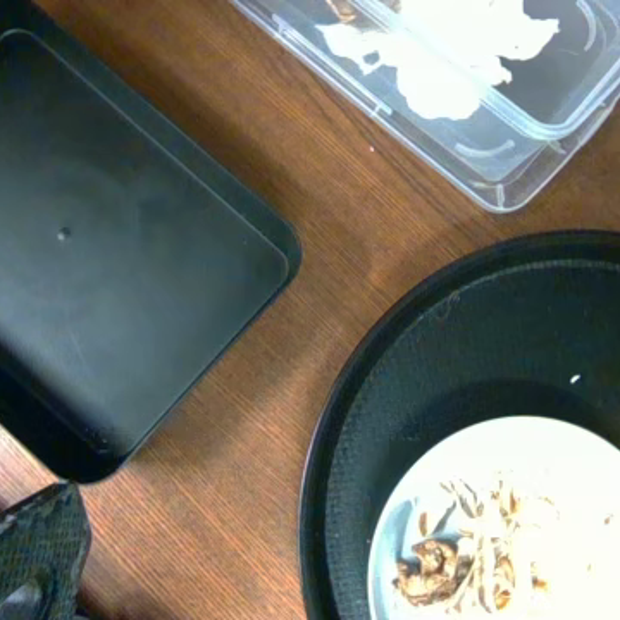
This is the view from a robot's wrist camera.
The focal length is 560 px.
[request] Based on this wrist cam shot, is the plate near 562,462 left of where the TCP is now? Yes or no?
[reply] No.
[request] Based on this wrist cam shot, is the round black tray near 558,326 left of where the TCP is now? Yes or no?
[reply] No.
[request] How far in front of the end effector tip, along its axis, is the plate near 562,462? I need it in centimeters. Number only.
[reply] 19.9
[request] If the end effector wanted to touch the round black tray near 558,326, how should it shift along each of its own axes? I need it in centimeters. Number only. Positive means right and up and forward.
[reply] (12.8, -9.7, 25.3)
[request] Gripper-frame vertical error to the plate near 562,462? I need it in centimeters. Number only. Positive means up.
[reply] -16.4
